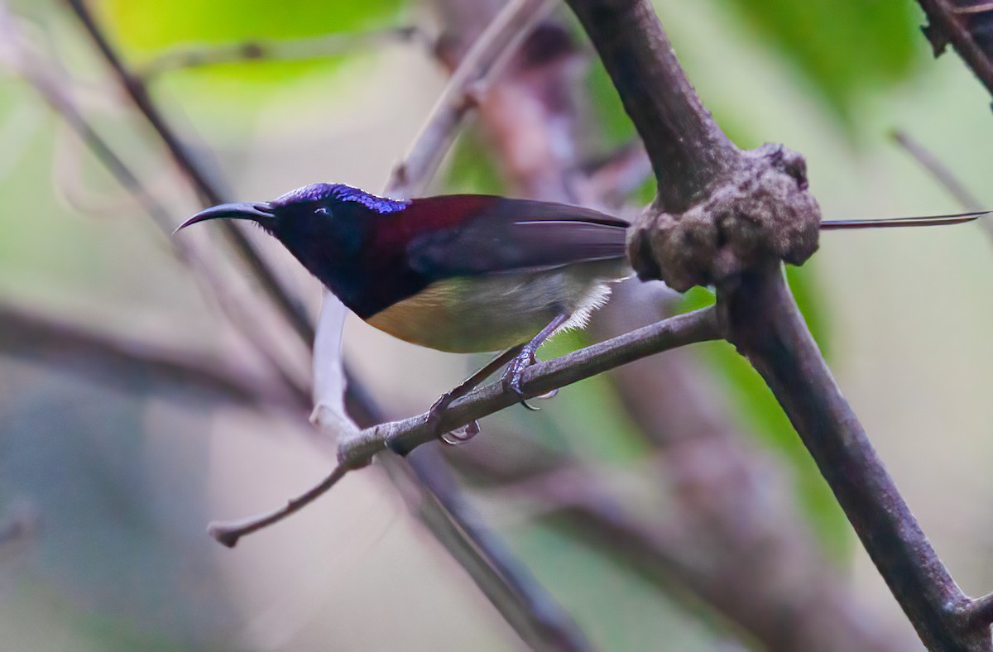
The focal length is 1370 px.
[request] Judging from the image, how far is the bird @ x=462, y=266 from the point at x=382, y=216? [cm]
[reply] 2.8 centimetres
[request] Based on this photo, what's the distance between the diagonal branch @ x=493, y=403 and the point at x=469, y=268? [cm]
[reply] 4.5 centimetres
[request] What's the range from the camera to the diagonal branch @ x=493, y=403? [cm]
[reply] 24.2 centimetres
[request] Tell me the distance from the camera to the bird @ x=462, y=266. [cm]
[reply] 28.0 centimetres
